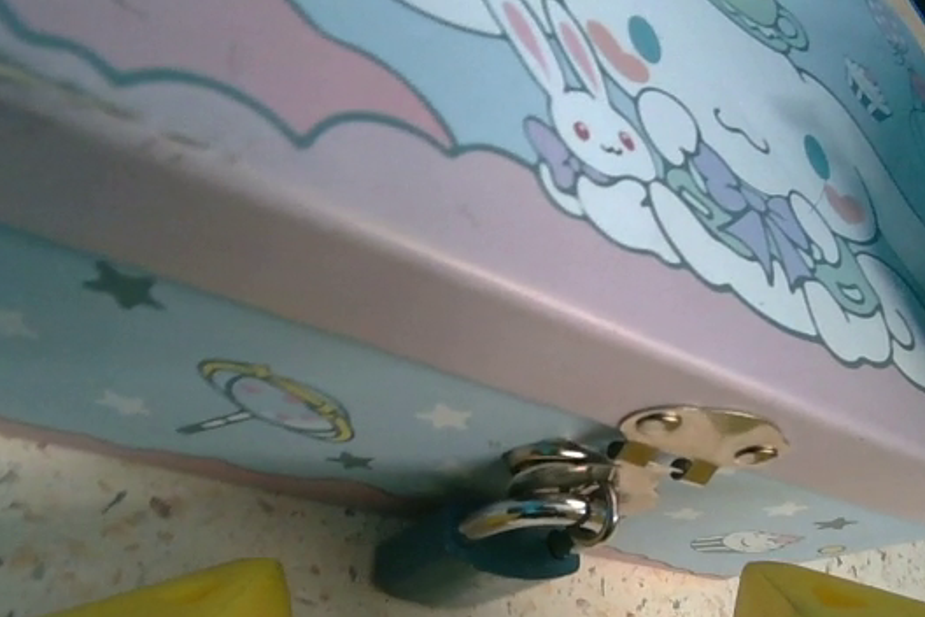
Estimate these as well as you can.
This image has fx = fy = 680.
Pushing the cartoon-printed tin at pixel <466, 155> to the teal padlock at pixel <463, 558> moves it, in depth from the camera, farther
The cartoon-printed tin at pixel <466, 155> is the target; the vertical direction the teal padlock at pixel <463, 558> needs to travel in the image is up.
